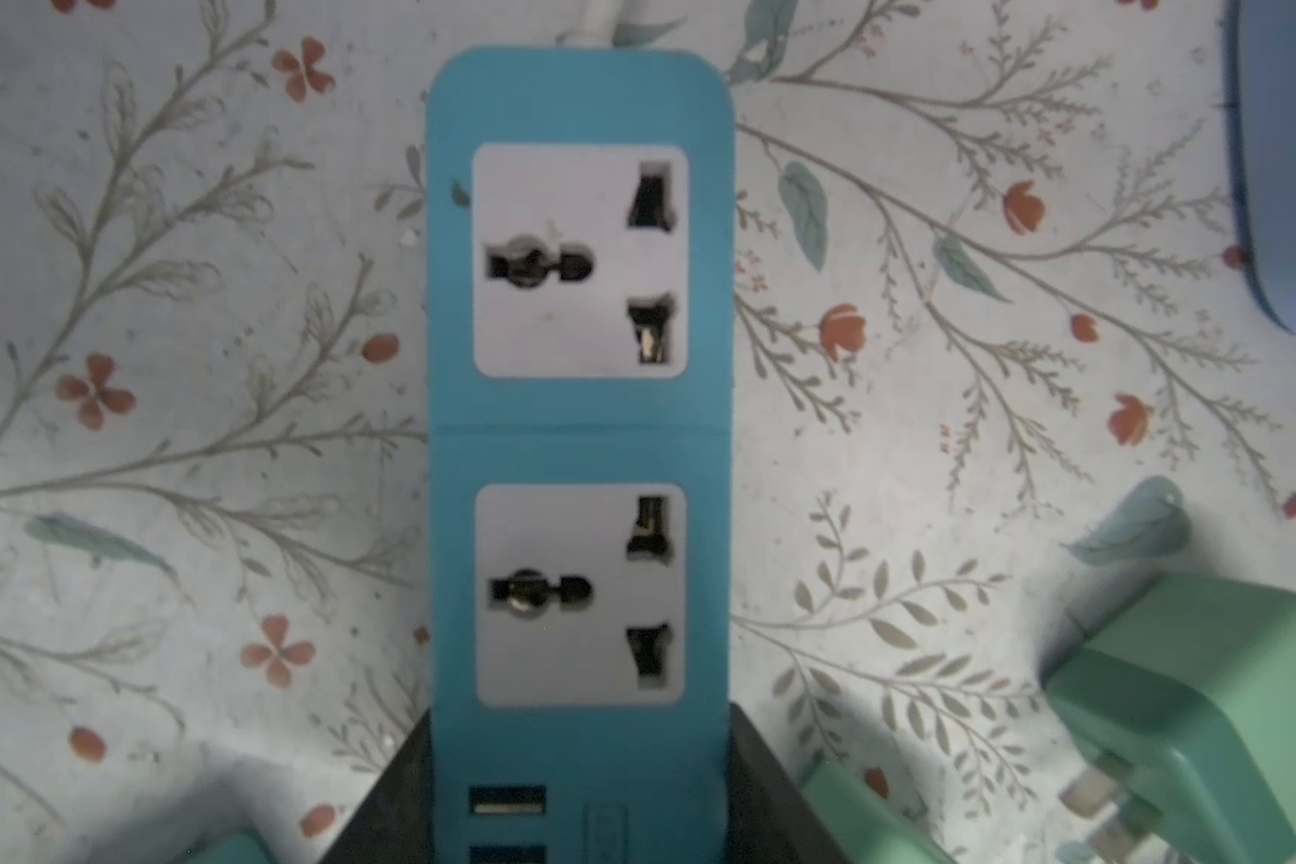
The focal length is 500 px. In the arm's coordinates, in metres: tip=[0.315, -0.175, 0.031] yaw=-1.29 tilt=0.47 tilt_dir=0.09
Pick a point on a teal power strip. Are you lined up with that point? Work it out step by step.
Teal power strip: pixel (580, 418)
Going straight down, the gripper lands at: (576, 738)
Gap right in the image: about -0.001 m
Gap up in the image: about 0.055 m
Image right, in the arm's axes = (cos(yaw), sin(yaw)) = (cos(-1.29), sin(-1.29)) = (0.277, -0.961)
Image up, in the arm's axes = (-sin(yaw), cos(yaw)) = (0.961, 0.277)
Move = gap right * image right + gap up * image up = -0.001 * (0.277, -0.961) + 0.055 * (0.961, 0.277) = (0.053, 0.016) m
Goal = tip + move = (0.315, -0.175) + (0.053, 0.016) = (0.368, -0.159) m
Distance to move = sqrt(0.053^2 + 0.016^2) = 0.055 m
Lined up (within 0.02 m)? 0.055 >= 0.02, so no
